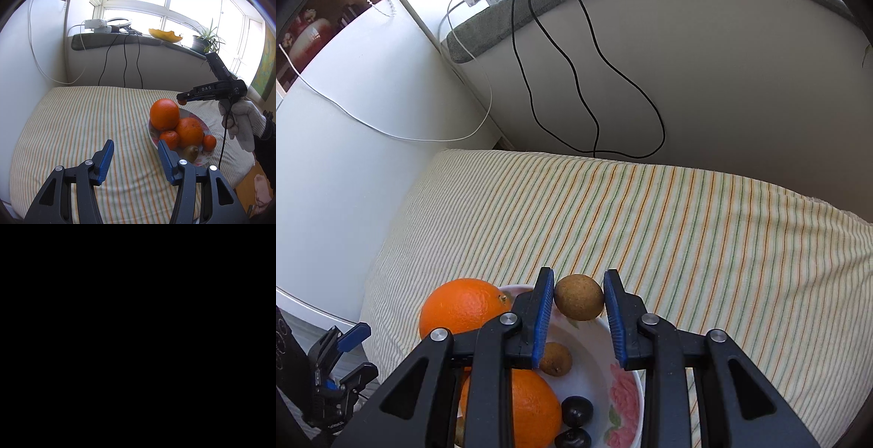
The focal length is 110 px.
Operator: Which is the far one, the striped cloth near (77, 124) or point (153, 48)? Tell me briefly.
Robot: Probably point (153, 48).
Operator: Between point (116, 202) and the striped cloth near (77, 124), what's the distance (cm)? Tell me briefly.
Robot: Around 19.0 cm.
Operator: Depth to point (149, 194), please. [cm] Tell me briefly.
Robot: That's 14.1 cm.
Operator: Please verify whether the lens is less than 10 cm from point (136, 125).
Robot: No.
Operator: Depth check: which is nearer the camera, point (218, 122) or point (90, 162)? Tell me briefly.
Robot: Point (90, 162) is nearer.
